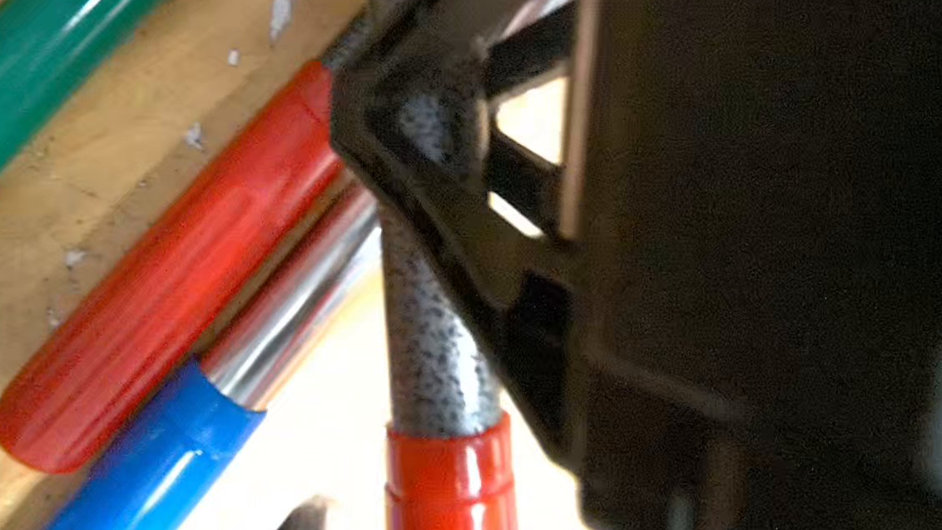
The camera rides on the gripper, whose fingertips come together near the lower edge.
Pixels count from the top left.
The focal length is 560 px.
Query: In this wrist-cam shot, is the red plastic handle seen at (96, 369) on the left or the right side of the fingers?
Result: left
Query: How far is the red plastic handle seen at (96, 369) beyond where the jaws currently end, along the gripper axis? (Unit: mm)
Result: 41
